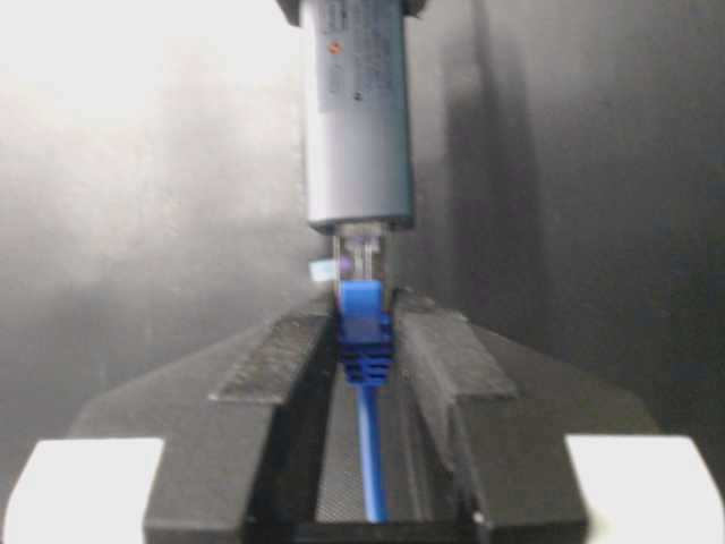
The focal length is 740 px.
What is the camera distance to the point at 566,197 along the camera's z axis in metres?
0.224

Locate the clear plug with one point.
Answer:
[360,258]

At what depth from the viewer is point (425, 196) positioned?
0.231 metres

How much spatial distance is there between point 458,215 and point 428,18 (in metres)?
0.068

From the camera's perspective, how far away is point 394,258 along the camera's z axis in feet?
0.747

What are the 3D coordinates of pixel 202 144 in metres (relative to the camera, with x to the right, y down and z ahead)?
(-0.052, -0.046, 0.245)

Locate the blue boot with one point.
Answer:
[363, 331]

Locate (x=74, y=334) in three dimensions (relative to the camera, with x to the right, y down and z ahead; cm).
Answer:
(-9.2, 1.7, 23.8)

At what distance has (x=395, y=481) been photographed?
0.691 ft

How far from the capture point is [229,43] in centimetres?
25.1

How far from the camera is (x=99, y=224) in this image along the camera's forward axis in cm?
24.5

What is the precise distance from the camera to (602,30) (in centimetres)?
23.3

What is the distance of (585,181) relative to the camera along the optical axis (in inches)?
8.83

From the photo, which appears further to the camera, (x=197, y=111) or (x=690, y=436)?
(x=197, y=111)

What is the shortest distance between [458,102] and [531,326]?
0.247 ft

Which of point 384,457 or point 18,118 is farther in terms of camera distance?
point 18,118

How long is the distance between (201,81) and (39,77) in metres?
0.060

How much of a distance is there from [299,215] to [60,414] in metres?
0.098
